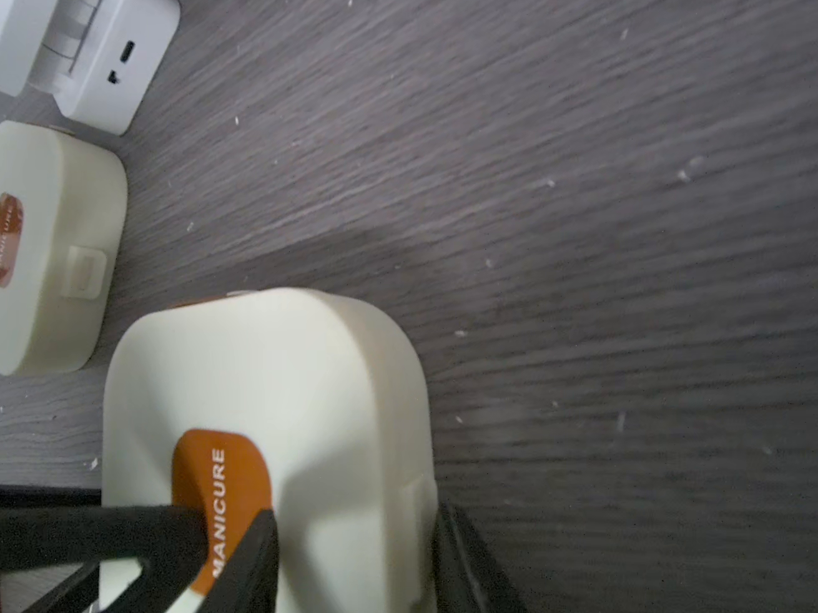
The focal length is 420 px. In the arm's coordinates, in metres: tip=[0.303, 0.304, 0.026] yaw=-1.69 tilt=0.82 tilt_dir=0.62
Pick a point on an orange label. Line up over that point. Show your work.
Orange label: pixel (9, 211)
Going straight down, the gripper lands at: (375, 526)
Offset right in the image ≈ -0.193 m
Offset up in the image ≈ 0.093 m
Image right, in the arm's axes = (cos(yaw), sin(yaw)) = (cos(-1.69), sin(-1.69)) = (-0.119, -0.993)
Image up, in the arm's axes = (-sin(yaw), cos(yaw)) = (0.993, -0.119)
Move = offset right × image right + offset up × image up = -0.193 × (-0.119, -0.993) + 0.093 × (0.993, -0.119) = (0.115, 0.181) m
Target = tip + move = (0.303, 0.304) + (0.115, 0.181) = (0.418, 0.485) m
Distance to move = √(0.115² + 0.181²) = 0.214 m
Lined up to begin with (within 0.02 m)? 0.214 ≥ 0.02, so no
